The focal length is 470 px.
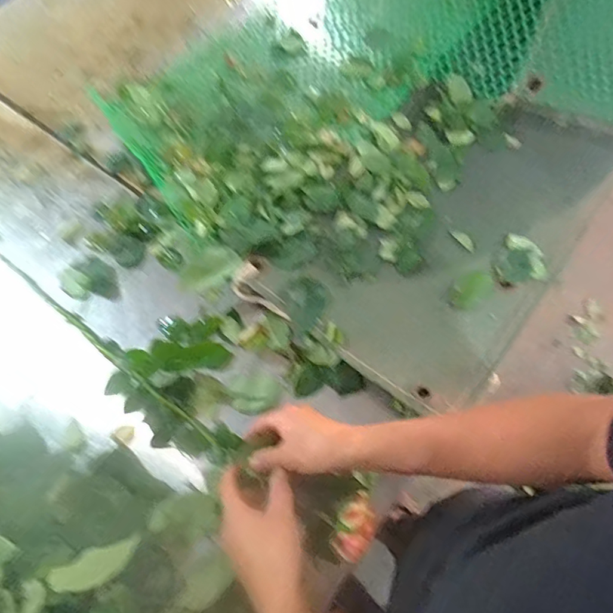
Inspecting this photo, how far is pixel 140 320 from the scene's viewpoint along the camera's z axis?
23.85 inches

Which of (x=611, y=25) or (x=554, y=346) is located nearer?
(x=611, y=25)

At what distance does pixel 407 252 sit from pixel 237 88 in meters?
0.38

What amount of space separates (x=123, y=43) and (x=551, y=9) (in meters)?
0.66

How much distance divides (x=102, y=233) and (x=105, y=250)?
0.03 metres

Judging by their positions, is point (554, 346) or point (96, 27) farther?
point (554, 346)

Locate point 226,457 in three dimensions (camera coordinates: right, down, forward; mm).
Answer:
(-90, 170, 528)

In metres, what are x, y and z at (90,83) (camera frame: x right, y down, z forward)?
(-0.337, -0.346, 0.766)

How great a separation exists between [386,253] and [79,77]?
1.847 feet

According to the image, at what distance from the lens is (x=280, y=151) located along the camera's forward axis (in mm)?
694

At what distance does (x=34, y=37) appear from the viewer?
31.73 inches

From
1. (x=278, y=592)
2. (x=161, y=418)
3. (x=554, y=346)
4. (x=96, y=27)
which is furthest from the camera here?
(x=554, y=346)

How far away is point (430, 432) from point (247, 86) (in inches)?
23.89

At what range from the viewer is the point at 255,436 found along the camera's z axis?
51.1 cm

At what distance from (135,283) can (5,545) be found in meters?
0.32

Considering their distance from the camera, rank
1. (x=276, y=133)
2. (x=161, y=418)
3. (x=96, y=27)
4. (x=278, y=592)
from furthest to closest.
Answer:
(x=96, y=27)
(x=276, y=133)
(x=161, y=418)
(x=278, y=592)

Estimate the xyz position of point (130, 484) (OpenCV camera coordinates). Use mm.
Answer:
(-192, 195, 512)

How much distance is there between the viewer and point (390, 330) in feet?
1.95

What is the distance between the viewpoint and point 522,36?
70.4cm

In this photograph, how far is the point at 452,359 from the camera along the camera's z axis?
1.919 feet

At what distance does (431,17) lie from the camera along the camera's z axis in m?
0.75

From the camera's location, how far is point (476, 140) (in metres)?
0.73

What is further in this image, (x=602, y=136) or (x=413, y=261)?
(x=602, y=136)
